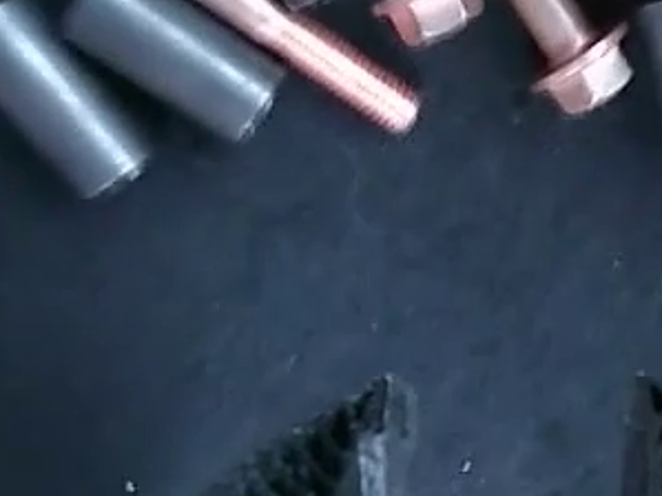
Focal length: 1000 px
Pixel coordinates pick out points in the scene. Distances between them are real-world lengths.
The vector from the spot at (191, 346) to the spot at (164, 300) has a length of 0.012 m.
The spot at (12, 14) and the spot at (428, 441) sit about 0.120 m from each other.
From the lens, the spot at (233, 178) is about 0.205 m away.
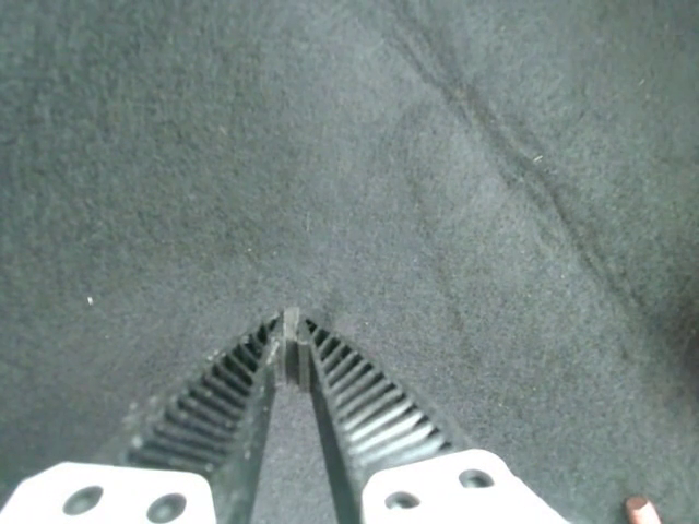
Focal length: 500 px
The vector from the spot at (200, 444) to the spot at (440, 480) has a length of 0.040 m.
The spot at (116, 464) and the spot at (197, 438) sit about 0.013 m from each other.
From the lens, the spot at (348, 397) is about 0.093 m away.
